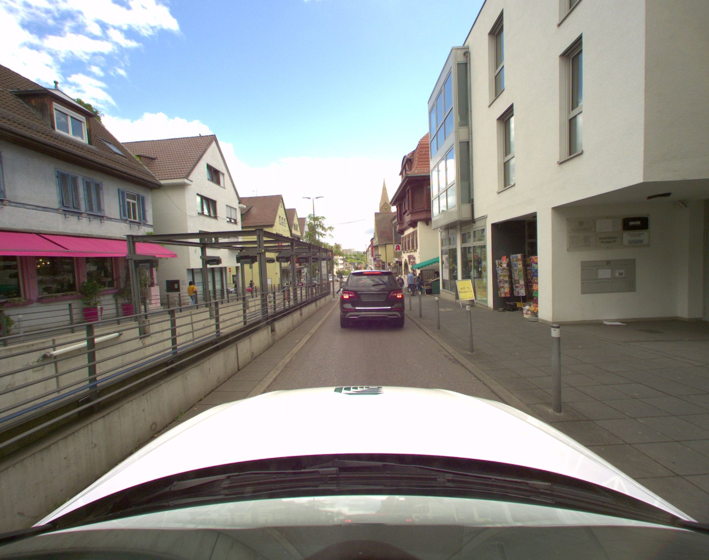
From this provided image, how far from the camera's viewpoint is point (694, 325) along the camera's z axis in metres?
6.75

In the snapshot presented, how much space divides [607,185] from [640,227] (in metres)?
2.74

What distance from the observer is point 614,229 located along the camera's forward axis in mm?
7275

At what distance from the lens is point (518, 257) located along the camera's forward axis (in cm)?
1010

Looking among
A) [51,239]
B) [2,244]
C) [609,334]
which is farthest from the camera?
[51,239]

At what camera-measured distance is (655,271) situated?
7325 millimetres

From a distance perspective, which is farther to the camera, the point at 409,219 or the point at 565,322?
the point at 409,219

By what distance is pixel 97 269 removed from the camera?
57.4 feet

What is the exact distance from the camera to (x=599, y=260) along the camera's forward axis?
24.0 ft

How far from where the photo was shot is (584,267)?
289 inches

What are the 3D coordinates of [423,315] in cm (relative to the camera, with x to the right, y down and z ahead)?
(248, 127, 1059)

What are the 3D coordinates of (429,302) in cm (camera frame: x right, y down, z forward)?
(390, 113, 1538)

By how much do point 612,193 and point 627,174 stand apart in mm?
691

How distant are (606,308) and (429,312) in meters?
5.27

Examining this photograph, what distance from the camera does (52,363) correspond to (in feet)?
15.6

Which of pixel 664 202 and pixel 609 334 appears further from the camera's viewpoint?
pixel 664 202

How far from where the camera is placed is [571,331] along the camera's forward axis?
6576mm

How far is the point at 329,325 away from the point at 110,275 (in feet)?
53.6

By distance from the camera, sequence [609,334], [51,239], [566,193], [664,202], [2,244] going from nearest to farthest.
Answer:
[609,334] → [566,193] → [664,202] → [2,244] → [51,239]

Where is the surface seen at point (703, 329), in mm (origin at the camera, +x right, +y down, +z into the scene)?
(7424, 1048, 6301)

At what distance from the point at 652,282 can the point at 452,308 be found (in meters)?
6.03

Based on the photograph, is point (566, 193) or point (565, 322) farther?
point (565, 322)

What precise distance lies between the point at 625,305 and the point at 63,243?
18.4 meters
